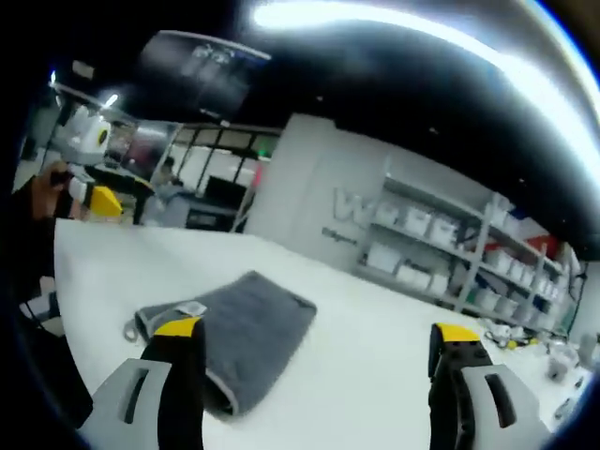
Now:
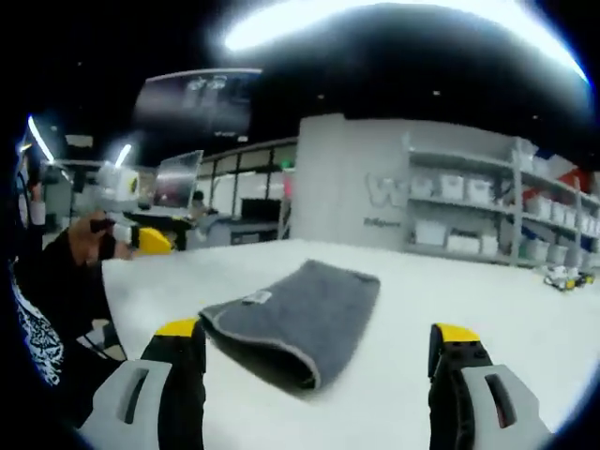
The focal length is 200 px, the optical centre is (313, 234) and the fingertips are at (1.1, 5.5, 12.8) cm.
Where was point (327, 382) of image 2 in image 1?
[245, 410]
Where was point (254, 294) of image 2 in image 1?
[189, 305]
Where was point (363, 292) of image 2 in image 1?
[297, 318]
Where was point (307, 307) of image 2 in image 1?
[239, 326]
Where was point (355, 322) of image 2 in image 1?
[282, 351]
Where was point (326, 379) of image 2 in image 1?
[244, 407]
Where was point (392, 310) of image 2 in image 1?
[322, 343]
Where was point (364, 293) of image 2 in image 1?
[298, 320]
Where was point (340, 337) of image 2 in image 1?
[265, 365]
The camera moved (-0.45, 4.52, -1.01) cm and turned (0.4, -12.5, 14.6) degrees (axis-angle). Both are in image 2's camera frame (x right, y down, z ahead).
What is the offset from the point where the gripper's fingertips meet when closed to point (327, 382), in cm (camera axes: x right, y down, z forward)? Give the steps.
In image 1: (245, 410)
Lens distortion: too large to triangulate
Estimated depth: about 14.5 cm
Right of the camera: about 1.3 cm
Down from the camera: about 13.5 cm
Offset = (right, down, depth) - fingertips = (1.3, 13.5, 14.5) - (1.1, 5.5, 12.8) = (0.2, 8.0, 1.7) cm
Between the fingers? no
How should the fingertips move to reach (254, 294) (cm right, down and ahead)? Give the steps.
In image 1: (189, 305)
Lens distortion: too large to triangulate
Estimated depth: about 26.9 cm
Right of the camera: about -8.5 cm
Down from the camera: about 8.7 cm
Offset = (right, down, depth) - fingertips = (-8.5, 8.7, 26.9) - (1.1, 5.5, 12.8) = (-9.6, 3.2, 14.1) cm
Between the fingers? no
